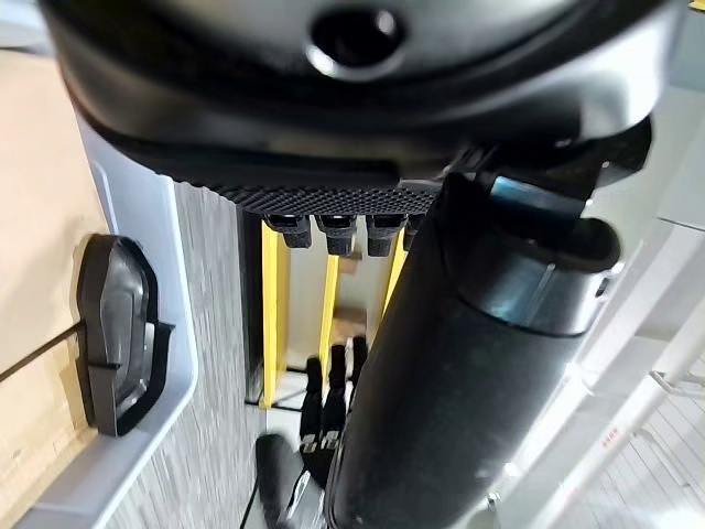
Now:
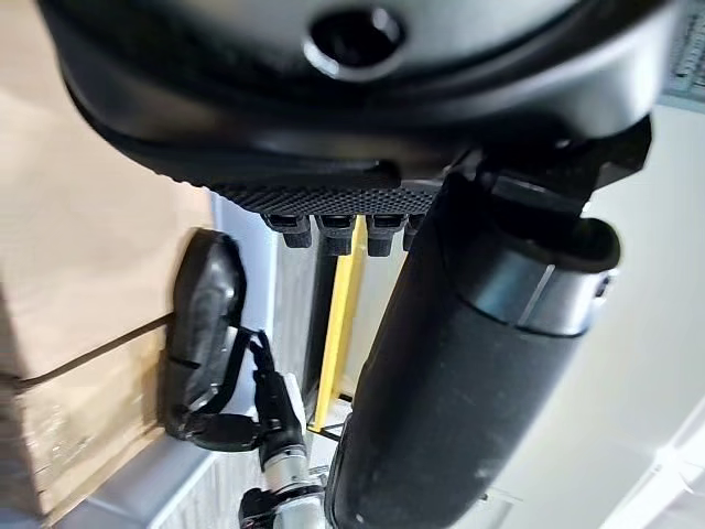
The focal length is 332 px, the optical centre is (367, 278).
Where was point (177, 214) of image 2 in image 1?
[70, 222]
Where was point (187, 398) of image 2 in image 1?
[117, 397]
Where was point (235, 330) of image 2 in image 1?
[152, 325]
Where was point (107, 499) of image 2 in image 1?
[54, 501]
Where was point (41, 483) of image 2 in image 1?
out of view
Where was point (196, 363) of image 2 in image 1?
[117, 363]
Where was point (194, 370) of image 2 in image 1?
[117, 371]
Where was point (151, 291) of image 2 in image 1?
[51, 302]
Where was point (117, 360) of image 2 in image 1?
[33, 375]
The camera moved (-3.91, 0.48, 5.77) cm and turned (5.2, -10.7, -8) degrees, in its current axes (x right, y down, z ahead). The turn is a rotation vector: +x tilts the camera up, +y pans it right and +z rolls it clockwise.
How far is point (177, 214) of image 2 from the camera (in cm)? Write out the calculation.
Match in image 1: (70, 222)
Lens distortion: small
Corrected for the turn = (70, 222) rotated by (-5.2, 10.7, 8) degrees = (176, 227)
Parallax in y = 227 - 214 = 13 px
Pixels from centre = 227 - 278 = -51 px
Depth = (focal length * move down - pixels from centre * move ahead) / parallax = (332 * 0.48 - (-51) * 5.77) / 13 = (159.36 - (-294.27)) / 13 = 453.63 / 13 = 34.9 cm
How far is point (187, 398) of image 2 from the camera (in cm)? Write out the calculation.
Match in image 1: (117, 397)
Lens distortion: small
Corrected for the turn = (117, 397) rotated by (-5.2, 10.7, 8) degrees = (183, 387)
Parallax in y = 387 - 398 = -11 px
Pixels from centre = 387 - 278 = 109 px
Depth = (focal length * move down - pixels from centre * move ahead) / parallax = (332 * 0.48 - 109 * 5.77) / (-11) = (159.36 - 628.93) / (-11) = -469.57 / (-11) = 42.7 cm
